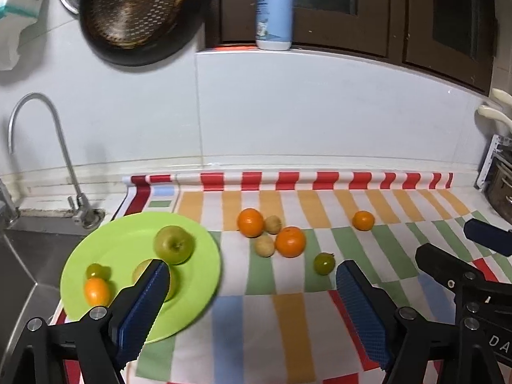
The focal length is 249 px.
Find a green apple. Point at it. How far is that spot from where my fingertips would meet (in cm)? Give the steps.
Where the fingertips would meet: at (252, 261), depth ≈ 13.1 cm
Green apple: at (174, 244), depth ≈ 28.8 cm
Forward = object depth − fingertip depth = 28.8 − 13.1 = 15.7 cm
Right of the fingertips ≈ -9.5 cm
Down from the fingertips ≈ 2.4 cm
Total distance = √(forward² + right² + down²) = √(15.7² + (-9.5)² + 2.4²) = 18.5 cm
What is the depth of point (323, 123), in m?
0.422
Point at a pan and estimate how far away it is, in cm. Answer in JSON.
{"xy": [134, 7], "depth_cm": 25.1}
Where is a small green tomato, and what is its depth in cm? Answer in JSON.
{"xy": [96, 271], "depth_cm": 25.8}
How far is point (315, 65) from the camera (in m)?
0.362
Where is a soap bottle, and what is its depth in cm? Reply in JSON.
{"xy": [275, 3], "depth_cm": 30.5}
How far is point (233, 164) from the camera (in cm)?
45.9
